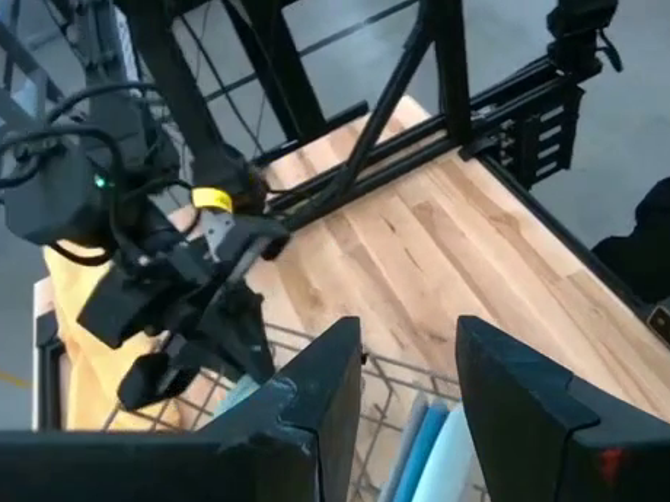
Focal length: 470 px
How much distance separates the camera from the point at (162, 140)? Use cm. 43.7 cm.
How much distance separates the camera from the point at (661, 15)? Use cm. 216.4 cm.
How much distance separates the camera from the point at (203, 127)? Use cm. 58.2 cm.
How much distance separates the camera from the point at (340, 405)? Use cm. 6.9 cm.
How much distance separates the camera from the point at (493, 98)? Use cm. 83.5 cm.
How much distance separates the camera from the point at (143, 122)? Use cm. 43.0 cm.
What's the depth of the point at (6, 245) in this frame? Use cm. 253.8 cm.
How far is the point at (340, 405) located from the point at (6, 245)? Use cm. 298.8 cm.
